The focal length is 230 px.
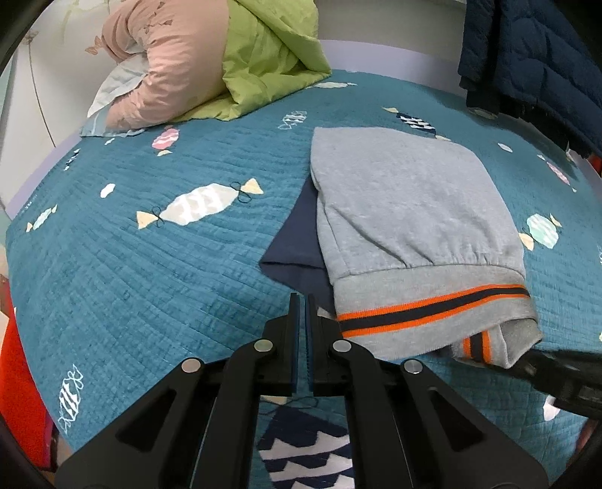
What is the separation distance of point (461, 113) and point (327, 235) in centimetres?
64.2

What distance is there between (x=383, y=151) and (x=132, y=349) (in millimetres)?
315

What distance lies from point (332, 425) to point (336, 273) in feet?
0.359

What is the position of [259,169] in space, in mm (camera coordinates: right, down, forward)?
(-57, -100, 303)

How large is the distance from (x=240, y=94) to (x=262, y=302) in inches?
16.89

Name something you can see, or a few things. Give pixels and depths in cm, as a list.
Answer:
- sweatshirt (406,211): 17.5 cm
- bed (150,263): 20.9 cm

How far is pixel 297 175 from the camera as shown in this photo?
28.6cm

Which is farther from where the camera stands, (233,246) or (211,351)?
(233,246)

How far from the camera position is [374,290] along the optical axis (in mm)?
147

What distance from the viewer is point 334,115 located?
1.351 ft

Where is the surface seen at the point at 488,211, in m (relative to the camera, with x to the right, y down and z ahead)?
(0.187, -0.031, 0.173)

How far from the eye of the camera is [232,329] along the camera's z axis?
167 mm

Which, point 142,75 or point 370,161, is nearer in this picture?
point 370,161

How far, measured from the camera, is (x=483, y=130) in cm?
40.9

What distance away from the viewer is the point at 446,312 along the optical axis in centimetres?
12.2

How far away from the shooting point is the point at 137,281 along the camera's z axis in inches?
7.70

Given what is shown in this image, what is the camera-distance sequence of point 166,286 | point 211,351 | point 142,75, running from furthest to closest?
point 142,75 > point 166,286 > point 211,351

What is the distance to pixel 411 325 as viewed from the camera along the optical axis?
126mm
